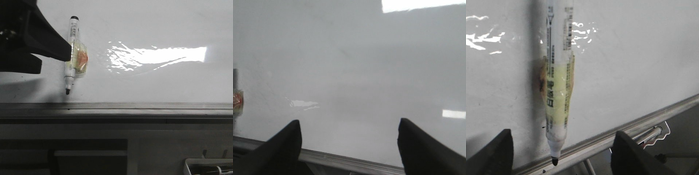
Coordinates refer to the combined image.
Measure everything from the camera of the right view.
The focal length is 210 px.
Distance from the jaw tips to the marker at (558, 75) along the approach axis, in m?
That'd be 0.024 metres.

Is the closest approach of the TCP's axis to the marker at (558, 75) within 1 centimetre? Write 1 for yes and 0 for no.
0

